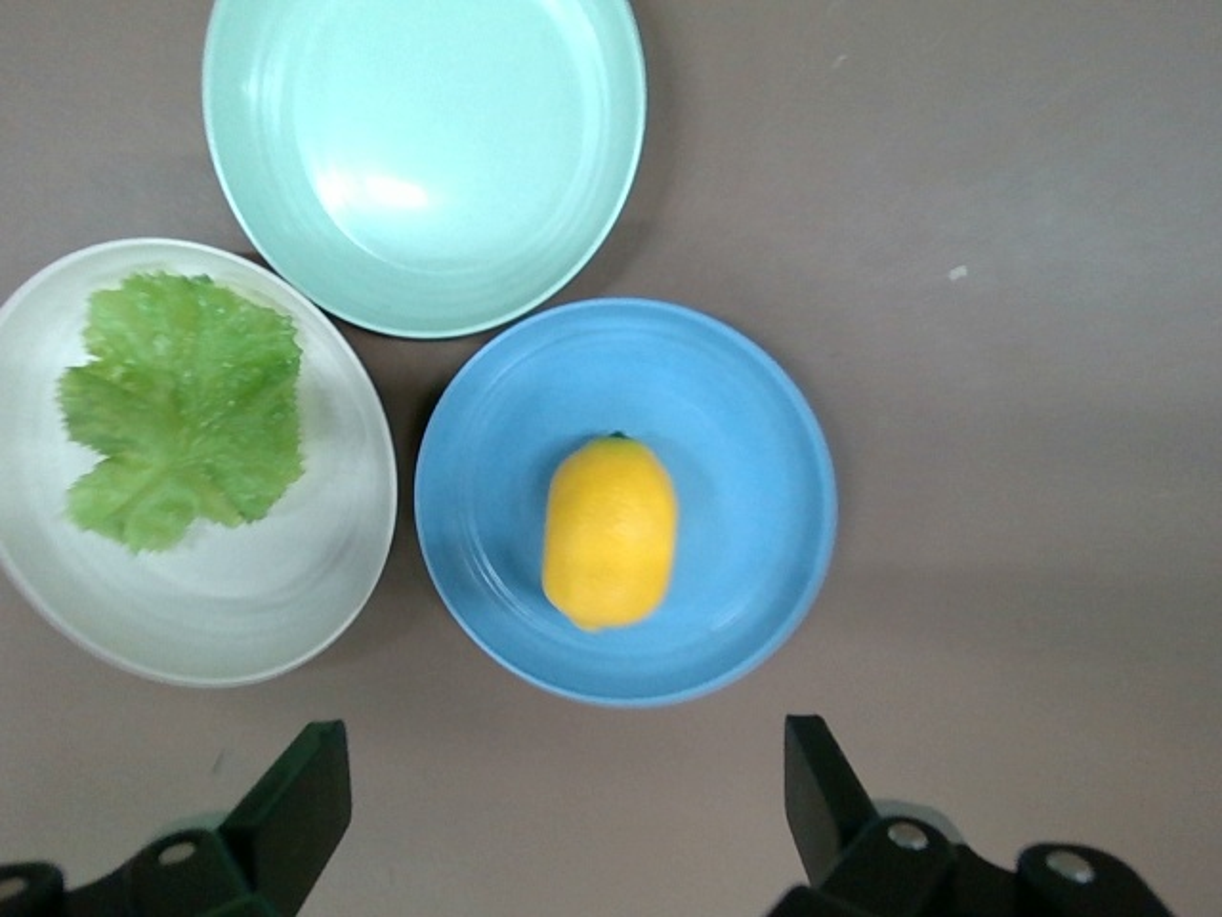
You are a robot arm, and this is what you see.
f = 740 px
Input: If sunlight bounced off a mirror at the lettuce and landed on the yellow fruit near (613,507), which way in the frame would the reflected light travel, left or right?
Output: Right.
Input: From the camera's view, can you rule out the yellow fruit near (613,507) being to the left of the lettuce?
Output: Yes.
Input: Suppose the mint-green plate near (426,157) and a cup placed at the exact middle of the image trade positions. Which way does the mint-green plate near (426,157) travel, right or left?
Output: Right.
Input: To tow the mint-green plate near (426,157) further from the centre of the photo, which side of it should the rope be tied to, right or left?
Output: Left.
